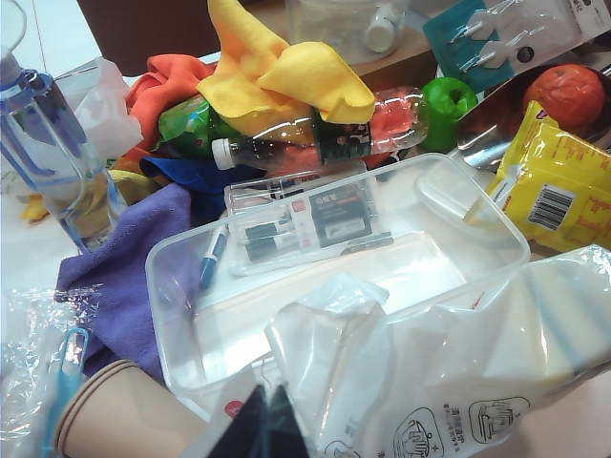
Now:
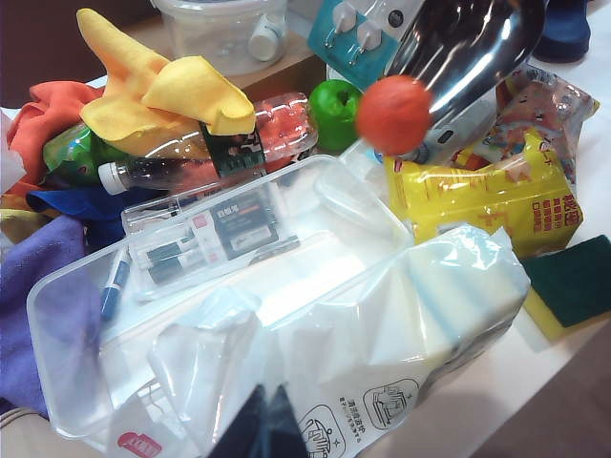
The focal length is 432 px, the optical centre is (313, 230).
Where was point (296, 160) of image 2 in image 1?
[396, 156]
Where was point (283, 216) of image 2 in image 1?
[378, 210]
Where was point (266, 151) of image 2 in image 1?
[372, 143]
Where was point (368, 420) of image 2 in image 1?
[469, 431]
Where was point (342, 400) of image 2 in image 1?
[446, 406]
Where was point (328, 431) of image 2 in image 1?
[428, 435]
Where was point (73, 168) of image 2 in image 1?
[190, 140]
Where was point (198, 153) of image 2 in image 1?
[303, 138]
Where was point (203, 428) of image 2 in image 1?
[315, 410]
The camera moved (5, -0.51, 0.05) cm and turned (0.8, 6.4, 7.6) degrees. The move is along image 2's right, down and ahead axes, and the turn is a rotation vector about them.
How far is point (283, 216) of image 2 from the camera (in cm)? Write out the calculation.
Same point in image 1: (378, 210)
Lens distortion: small
With the camera's turn undone = (378, 210) rotated by (-0.8, -6.4, -7.6) degrees = (327, 211)
Parallax in x = 327 - 283 = 44 px
Pixels from centre = 327 - 313 = 14 px
Depth = (focal length × move right - pixels from centre × move ahead) / parallax = (432 × 5 - 14 × 0.05) / 44 = (2160 - 0.7) / 44 = 2159.3 / 44 = 49.1 cm
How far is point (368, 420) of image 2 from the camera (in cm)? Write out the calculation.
Same point in image 1: (469, 431)
Lens distortion: small
With the camera's turn undone = (469, 431) rotated by (-0.8, -6.4, -7.6) degrees = (442, 412)
Parallax in x = 442 - 368 = 74 px
Pixels from centre = 442 - 313 = 129 px
Depth = (focal length × move right - pixels from centre × move ahead) / parallax = (432 × 5 - 129 × 0.05) / 74 = (2160 - 6.45) / 74 = 2153.55 / 74 = 29.1 cm
